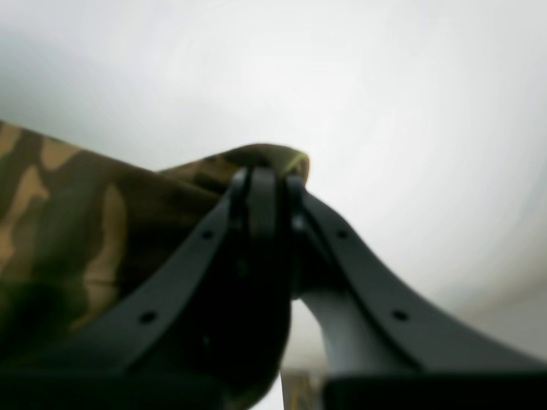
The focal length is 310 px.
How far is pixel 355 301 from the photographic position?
6.3cm

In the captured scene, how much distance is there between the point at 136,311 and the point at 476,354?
59mm

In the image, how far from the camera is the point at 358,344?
0.065m

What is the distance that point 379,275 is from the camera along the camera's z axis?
69 millimetres

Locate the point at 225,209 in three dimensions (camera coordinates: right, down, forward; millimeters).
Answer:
(-15, 1, 95)

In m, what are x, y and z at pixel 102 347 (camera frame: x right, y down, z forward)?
(-0.028, 0.023, 0.051)

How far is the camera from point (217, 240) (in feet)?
0.270

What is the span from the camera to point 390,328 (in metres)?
0.055

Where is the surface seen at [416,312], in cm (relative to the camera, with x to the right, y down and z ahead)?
(2.7, 2.0, 5.9)

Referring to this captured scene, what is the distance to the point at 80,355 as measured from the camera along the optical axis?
0.049m

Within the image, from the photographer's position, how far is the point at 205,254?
7.7 centimetres

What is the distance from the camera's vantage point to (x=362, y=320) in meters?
0.061

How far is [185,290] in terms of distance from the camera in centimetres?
6.5
